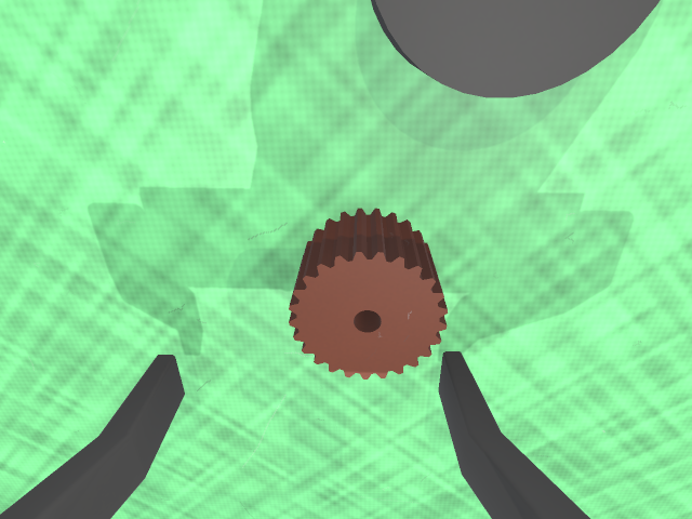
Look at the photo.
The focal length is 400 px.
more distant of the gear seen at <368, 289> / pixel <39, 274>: pixel <39, 274>
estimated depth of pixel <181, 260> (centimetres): 10.2
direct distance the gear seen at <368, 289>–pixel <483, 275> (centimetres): 3.8
